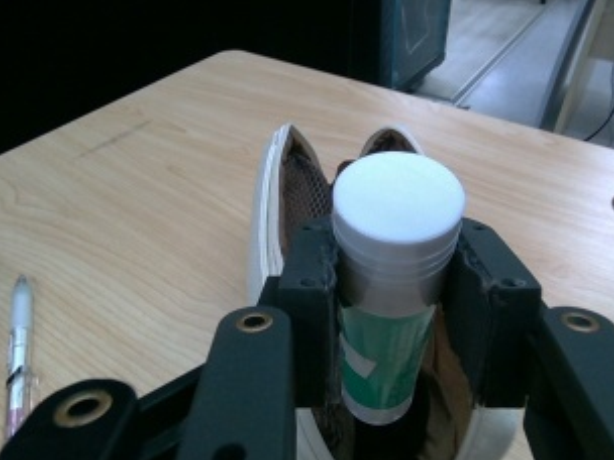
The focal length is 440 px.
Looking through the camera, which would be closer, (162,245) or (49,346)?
(49,346)

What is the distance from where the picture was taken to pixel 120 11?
2.985 ft

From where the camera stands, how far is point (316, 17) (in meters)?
1.312

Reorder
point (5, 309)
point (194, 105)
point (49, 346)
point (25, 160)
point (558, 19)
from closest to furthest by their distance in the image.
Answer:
1. point (49, 346)
2. point (5, 309)
3. point (25, 160)
4. point (194, 105)
5. point (558, 19)

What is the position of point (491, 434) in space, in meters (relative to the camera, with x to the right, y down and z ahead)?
(0.060, 0.066, 0.136)

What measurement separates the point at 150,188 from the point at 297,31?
107.1cm

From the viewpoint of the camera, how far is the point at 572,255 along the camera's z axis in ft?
0.995

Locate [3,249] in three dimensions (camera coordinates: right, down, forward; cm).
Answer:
(-23.2, 1.5, 36.4)

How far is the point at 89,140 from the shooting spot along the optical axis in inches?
18.72

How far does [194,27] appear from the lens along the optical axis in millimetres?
1075

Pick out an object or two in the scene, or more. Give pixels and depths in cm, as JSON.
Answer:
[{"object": "green label", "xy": [384, 358], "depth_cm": 10.9}]

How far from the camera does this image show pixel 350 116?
47.6 centimetres

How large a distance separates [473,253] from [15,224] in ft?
1.326

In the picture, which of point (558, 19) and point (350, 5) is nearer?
point (350, 5)

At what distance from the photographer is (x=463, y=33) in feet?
7.670

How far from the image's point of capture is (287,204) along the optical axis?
25.3cm

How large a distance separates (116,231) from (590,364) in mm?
365

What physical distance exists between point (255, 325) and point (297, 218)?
0.187m
